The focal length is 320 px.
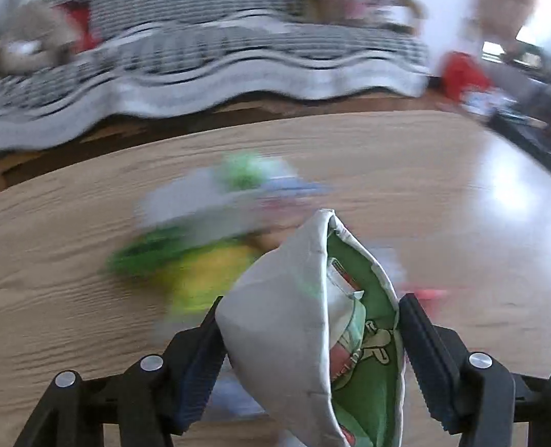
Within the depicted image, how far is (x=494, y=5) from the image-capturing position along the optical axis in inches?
55.46

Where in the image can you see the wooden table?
(29, 299)

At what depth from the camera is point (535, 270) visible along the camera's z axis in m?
0.257

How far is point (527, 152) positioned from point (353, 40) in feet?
2.603

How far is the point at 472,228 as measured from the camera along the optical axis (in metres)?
0.306

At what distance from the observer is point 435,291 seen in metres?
0.249

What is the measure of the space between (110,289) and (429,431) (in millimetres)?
278

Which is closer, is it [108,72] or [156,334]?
[156,334]

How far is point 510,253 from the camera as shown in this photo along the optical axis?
277 mm

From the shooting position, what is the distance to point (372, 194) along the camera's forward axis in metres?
0.345

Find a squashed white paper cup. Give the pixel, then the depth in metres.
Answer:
[291, 324], 0.078 metres

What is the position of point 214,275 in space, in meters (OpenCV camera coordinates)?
(-0.041, 0.035, 0.207)

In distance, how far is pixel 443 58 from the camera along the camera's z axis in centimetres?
178.0

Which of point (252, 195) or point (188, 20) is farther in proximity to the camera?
point (188, 20)

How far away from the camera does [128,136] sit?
82.0 centimetres

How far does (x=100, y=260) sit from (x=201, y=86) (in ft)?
2.216

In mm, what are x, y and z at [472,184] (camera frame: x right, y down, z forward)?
(266, -53, 367)

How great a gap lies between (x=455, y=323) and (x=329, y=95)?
2.824 ft
